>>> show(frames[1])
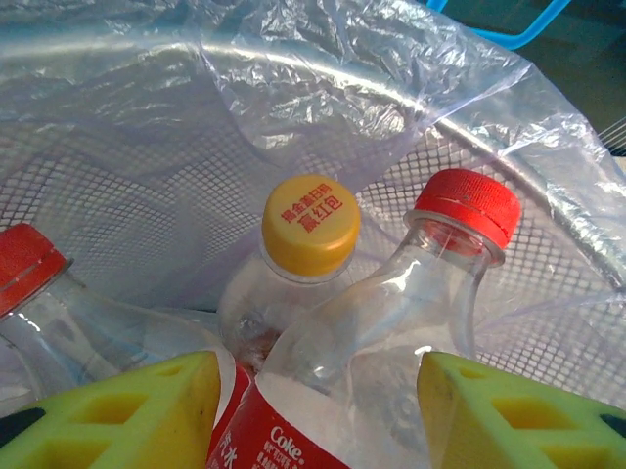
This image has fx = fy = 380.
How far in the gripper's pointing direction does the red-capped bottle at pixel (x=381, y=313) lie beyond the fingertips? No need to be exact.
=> 21 mm.
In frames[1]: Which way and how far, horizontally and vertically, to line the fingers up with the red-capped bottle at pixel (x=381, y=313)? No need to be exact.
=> 18 mm to the right and 2 mm up should do it.
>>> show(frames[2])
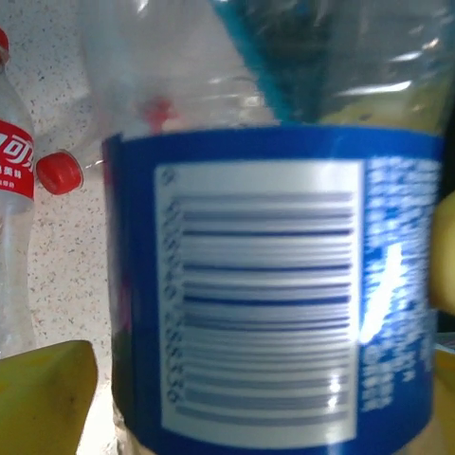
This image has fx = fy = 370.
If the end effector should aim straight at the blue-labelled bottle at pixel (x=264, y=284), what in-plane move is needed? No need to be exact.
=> Needs 3 mm to the right and 45 mm up to point at the blue-labelled bottle at pixel (x=264, y=284).
